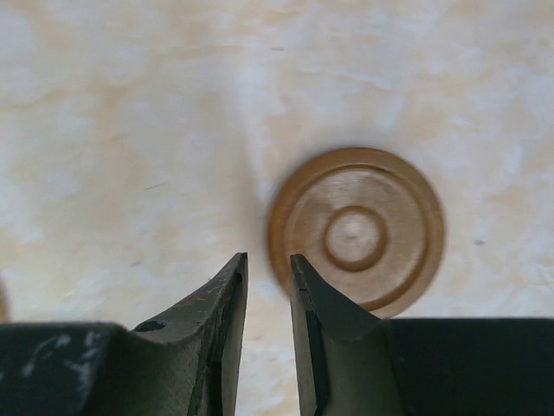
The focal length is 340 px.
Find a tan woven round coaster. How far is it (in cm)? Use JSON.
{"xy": [357, 210], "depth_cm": 20.7}
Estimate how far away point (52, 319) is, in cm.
21.7
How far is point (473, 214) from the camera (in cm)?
21.4
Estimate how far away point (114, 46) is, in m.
0.197
